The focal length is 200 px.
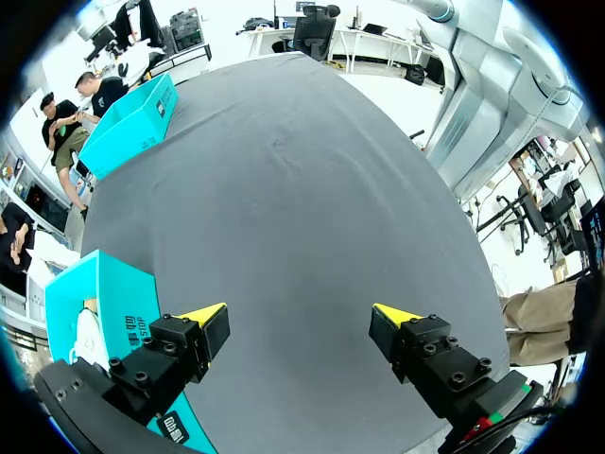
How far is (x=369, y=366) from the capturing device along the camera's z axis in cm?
23.8

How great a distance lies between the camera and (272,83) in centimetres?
56.2

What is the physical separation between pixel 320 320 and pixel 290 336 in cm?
5.0

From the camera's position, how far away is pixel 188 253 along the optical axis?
0.31 meters

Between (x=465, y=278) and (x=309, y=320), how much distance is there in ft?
1.04

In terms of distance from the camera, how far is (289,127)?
1.450ft

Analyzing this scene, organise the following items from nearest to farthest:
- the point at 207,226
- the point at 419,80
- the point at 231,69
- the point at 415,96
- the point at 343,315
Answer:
the point at 343,315, the point at 207,226, the point at 231,69, the point at 415,96, the point at 419,80

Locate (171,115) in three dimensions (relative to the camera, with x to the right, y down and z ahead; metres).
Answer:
(-0.452, -0.406, 0.502)

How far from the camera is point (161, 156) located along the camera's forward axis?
41.2cm

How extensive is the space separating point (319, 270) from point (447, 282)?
246 millimetres

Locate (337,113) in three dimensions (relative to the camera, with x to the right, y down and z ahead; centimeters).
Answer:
(9.9, -32.3, 47.3)

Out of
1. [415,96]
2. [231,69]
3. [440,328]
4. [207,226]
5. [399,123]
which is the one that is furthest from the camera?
[415,96]

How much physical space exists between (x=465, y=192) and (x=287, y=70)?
920 millimetres

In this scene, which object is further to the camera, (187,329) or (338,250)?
(338,250)

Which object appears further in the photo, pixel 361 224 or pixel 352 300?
pixel 361 224

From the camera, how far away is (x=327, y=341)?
256 millimetres

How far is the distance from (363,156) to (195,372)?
44.8 centimetres

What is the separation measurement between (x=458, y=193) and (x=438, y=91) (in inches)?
140.21

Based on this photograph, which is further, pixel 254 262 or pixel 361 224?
pixel 361 224

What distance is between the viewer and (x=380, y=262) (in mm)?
306

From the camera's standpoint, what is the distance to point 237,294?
28.3cm

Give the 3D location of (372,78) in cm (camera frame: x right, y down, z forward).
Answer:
(107.7, -229.9, 218.4)

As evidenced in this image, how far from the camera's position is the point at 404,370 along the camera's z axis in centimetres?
6.0
